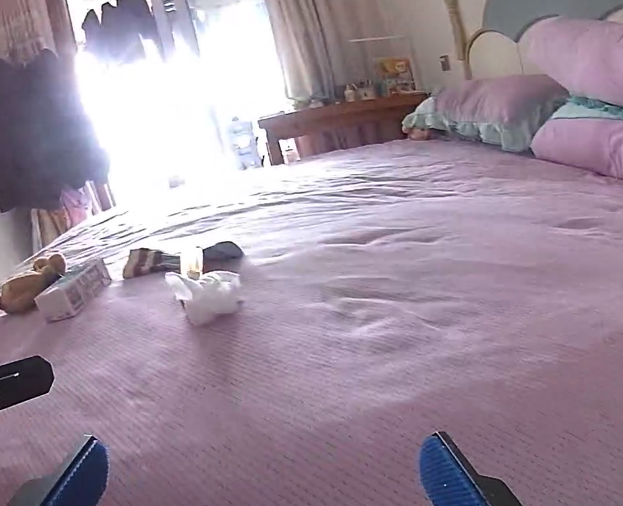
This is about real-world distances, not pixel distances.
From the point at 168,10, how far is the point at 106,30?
23.13 inches

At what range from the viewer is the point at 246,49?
2.667 meters

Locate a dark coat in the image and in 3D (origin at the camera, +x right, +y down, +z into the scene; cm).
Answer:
[33,135], at (-152.1, -74.9, 183.8)

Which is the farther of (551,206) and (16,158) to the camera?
(16,158)

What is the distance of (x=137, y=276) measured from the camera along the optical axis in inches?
20.25

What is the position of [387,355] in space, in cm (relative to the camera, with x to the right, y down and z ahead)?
(5.1, 6.6, 26.0)

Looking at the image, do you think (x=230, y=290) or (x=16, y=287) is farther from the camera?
(x=16, y=287)

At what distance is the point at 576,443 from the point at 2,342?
591 mm

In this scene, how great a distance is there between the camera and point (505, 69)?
1.527 meters

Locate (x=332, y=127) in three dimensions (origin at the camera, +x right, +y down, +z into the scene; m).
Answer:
(0.134, -0.724, 2.242)

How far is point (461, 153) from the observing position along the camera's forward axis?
3.784 feet

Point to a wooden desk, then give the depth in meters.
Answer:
(342,115), 2.227 meters

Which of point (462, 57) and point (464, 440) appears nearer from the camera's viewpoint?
point (464, 440)

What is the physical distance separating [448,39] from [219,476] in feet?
7.507

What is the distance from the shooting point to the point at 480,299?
314mm

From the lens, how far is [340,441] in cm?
19.5

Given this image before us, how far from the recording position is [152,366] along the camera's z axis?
29.0cm

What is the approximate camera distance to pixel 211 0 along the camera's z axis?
261.1 cm

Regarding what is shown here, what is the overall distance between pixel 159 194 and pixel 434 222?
4.527ft
